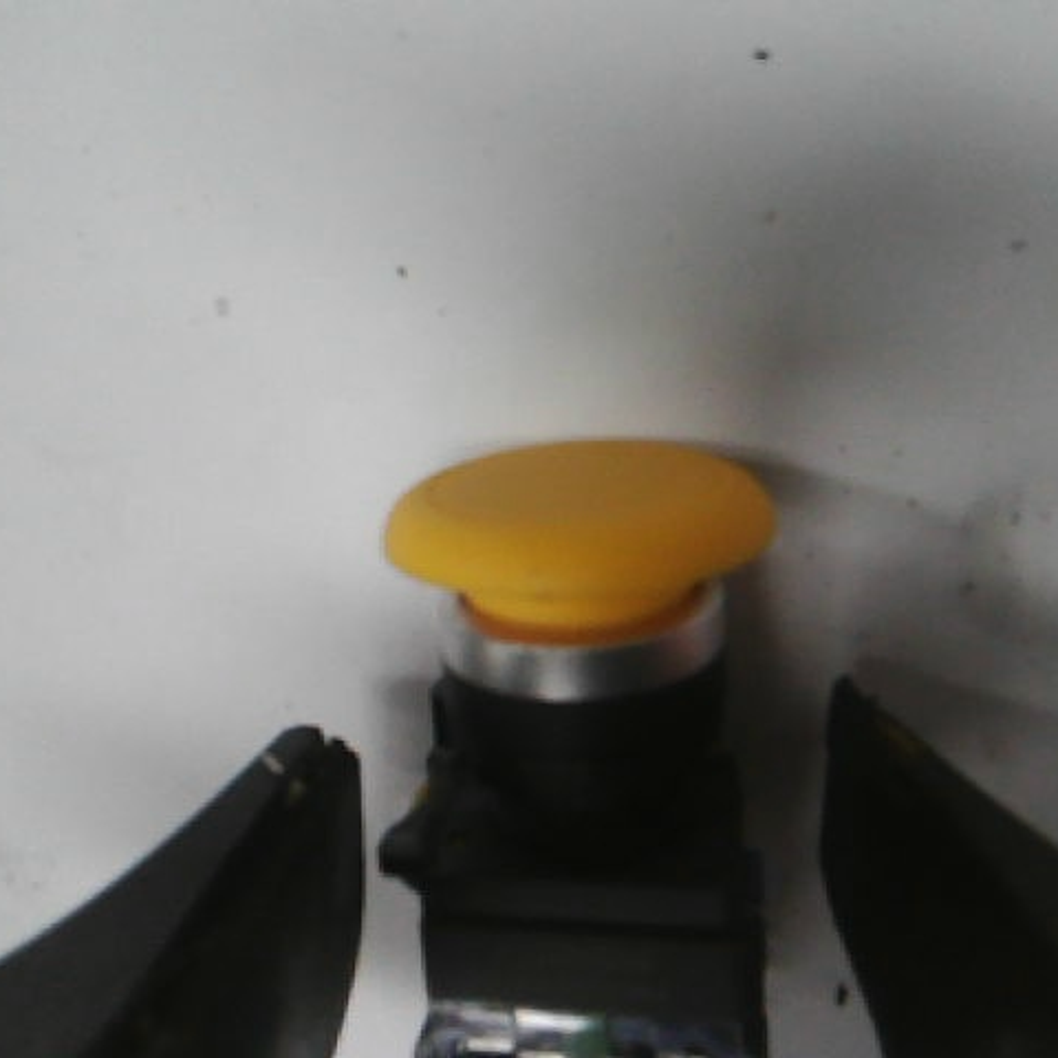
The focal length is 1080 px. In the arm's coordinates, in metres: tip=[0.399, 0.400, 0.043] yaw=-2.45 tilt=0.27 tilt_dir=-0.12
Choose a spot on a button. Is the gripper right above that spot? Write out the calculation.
Button: at (585, 664)
Spot straight below the gripper: (591, 801)
Error right in the picture ≈ 0.002 m
Error up in the picture ≈ 0.019 m
Picture right, in the arm's axes = (cos(yaw), sin(yaw)) = (cos(-2.45), sin(-2.45)) = (-0.770, -0.638)
Picture up, in the arm's axes = (-sin(yaw), cos(yaw)) = (0.638, -0.770)
Move = error right × picture right + error up × picture up = 0.002 × (-0.770, -0.638) + 0.019 × (0.638, -0.770) = (0.011, -0.016) m
Target = tip + move = (0.399, 0.400) + (0.011, -0.016) = (0.410, 0.384) m
Distance to move = √(0.011² + (-0.016)²) = 0.019 m
Lined up (within 0.02 m)? 0.019 < 0.02, so yes
